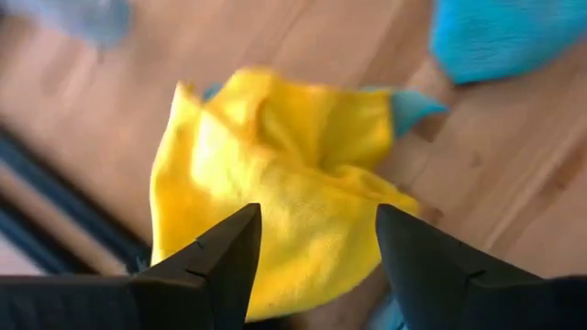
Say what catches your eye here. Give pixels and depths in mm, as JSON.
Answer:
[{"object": "crumpled yellow towel", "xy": [274, 183], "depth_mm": 175}]

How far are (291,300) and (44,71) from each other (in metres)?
0.322

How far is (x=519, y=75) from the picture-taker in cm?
23.6

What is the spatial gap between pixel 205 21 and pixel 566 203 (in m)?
0.340

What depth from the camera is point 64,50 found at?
0.288 meters

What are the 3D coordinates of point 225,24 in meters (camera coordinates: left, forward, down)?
(0.064, 0.267, -0.130)

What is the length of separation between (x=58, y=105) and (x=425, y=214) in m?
0.360

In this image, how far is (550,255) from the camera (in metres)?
0.235

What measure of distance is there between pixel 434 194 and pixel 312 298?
134 mm

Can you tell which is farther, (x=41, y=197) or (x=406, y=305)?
(x=41, y=197)

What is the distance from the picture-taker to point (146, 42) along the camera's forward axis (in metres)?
0.277

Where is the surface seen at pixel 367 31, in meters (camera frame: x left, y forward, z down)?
(-0.061, 0.252, -0.116)

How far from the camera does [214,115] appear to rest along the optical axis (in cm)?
19.0

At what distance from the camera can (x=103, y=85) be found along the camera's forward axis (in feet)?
0.931

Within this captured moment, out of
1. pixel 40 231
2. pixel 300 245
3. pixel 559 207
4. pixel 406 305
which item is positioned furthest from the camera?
pixel 40 231

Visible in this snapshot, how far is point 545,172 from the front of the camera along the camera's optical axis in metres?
0.235

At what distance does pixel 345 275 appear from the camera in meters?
0.190
